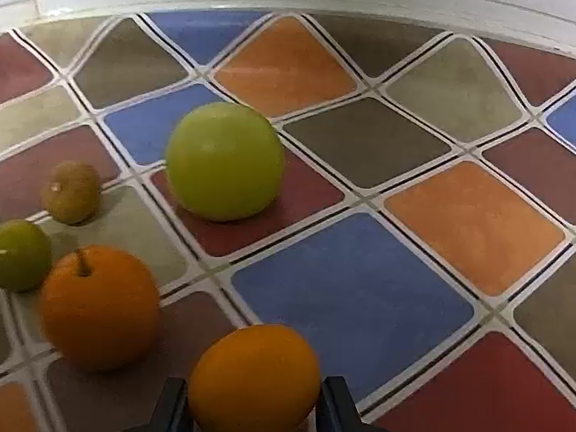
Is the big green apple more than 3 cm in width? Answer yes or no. Yes.
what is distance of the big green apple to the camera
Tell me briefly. It's about 17.0 cm away.
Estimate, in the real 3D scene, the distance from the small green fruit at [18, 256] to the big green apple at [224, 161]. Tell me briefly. I get 8.8 cm.
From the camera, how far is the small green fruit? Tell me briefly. 16.2 cm, roughly.
